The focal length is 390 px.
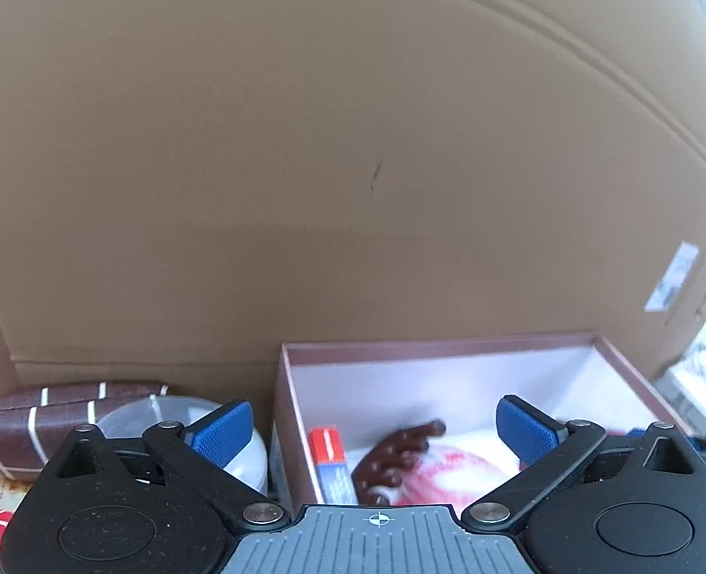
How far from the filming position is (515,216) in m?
0.227

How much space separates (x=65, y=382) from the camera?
17.3 cm

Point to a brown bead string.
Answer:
[397, 454]

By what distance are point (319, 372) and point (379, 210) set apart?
10.8 cm

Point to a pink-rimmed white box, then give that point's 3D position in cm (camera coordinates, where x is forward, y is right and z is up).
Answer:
[464, 345], at (27.3, 8.2, -4.3)

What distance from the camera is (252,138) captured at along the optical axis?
0.162 m

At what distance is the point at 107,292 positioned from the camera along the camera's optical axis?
17.9 centimetres

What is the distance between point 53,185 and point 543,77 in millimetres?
263

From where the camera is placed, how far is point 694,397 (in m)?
0.478

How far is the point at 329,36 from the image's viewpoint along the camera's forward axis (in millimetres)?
144

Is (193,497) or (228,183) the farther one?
(228,183)

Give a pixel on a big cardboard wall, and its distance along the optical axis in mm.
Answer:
(361, 165), 183 mm

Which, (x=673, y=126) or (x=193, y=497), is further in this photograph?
(x=673, y=126)

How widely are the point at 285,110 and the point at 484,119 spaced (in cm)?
10.4

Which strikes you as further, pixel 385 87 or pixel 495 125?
pixel 495 125

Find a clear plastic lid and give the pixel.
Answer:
[175,413]

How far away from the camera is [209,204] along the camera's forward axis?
0.568 feet

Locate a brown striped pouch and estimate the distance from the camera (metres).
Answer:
(51,413), 0.157 metres

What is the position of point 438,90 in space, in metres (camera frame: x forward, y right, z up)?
(0.170, 0.041, 0.098)

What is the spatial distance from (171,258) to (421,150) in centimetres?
13.8

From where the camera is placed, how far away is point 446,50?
15.9cm

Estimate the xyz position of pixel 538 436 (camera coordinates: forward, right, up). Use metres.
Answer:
(0.096, 0.053, -0.043)
